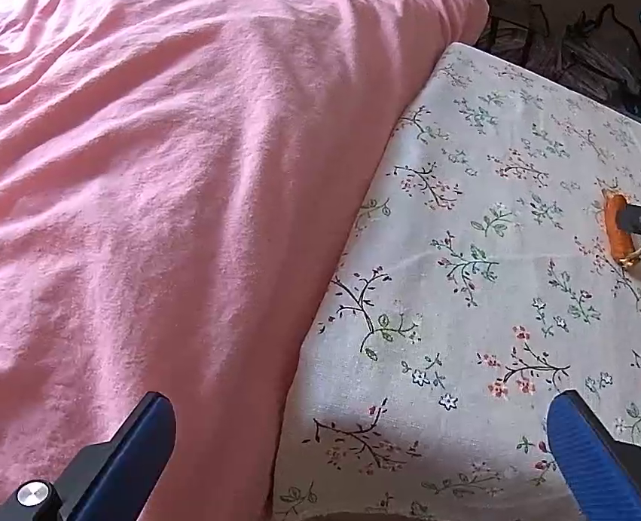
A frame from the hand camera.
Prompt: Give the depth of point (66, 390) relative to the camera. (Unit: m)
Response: 0.161 metres

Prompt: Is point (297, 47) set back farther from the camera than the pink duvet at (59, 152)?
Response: yes

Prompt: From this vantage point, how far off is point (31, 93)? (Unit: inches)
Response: 9.6 inches

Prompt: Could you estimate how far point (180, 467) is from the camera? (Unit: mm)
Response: 165 millimetres

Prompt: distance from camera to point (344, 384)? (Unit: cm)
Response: 21.2 centimetres

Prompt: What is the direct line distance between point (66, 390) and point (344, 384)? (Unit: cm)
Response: 12.4 centimetres

